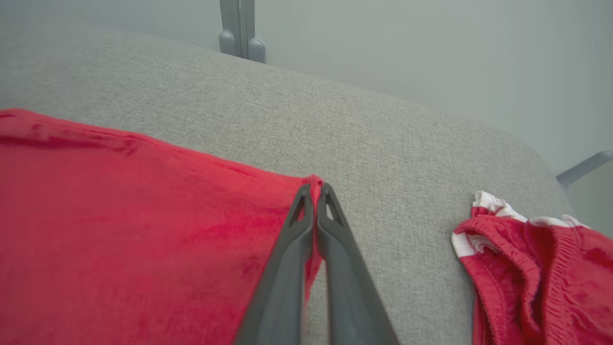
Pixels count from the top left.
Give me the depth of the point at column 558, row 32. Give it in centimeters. Around 40.4 centimeters.
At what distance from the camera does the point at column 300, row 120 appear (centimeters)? Around 23.3 centimeters.
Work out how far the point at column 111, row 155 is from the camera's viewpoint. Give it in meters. Around 0.165 meters.
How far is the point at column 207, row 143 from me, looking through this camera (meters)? Around 0.194 meters.
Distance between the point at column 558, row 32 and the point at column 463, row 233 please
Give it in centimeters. Around 50.1 centimeters.
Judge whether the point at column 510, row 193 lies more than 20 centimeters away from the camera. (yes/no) Yes.
